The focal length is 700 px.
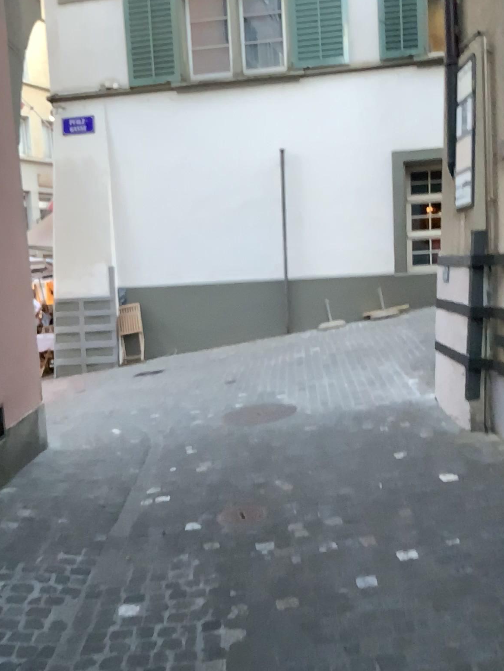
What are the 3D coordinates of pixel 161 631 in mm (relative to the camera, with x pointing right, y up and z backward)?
(-367, -1203, -2810)

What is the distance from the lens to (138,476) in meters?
4.80

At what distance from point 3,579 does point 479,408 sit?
11.1 feet

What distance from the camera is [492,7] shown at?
4.43 meters

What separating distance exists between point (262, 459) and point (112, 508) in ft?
3.85

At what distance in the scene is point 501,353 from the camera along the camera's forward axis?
186 inches

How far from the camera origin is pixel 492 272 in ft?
15.7

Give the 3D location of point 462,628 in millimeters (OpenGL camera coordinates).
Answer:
(797, -1109, -2652)

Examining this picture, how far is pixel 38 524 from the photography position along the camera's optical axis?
12.9ft

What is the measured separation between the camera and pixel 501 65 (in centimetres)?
440

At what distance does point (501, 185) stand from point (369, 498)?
2222 millimetres

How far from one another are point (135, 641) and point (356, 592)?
37.3 inches

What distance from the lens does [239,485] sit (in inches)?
177

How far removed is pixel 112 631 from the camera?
2.83 meters

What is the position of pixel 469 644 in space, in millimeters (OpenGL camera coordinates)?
(788, -1122, -2544)

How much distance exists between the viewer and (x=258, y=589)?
311 centimetres
